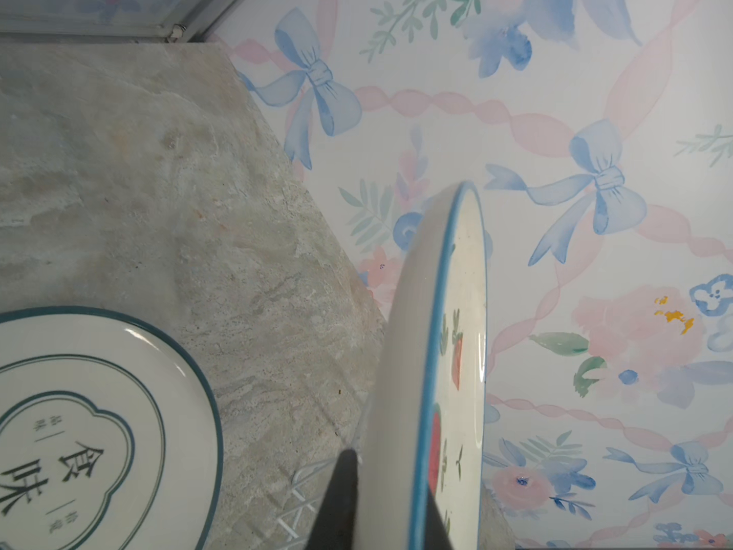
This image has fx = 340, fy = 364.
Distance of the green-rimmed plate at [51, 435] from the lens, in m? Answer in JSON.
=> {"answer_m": 0.198}
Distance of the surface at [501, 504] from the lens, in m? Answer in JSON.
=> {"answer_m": 0.790}
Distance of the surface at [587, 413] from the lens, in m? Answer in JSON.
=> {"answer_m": 0.609}
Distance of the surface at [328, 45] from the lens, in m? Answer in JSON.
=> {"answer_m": 0.426}
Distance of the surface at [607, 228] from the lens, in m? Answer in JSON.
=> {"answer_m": 0.453}
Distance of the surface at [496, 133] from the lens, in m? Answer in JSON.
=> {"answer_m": 0.431}
